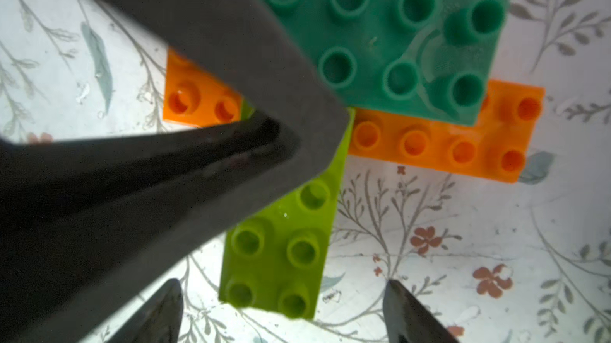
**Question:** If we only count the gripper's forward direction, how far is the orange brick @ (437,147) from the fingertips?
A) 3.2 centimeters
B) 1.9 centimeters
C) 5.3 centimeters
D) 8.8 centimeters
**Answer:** B)

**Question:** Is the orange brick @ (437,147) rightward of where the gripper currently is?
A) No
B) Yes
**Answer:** B)

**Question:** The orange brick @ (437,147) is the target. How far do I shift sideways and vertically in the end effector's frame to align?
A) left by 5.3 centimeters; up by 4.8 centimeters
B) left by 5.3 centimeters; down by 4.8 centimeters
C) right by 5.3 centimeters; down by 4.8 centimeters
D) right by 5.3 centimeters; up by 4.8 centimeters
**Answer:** D)

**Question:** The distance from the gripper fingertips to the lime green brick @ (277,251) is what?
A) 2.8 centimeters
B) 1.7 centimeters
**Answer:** A)

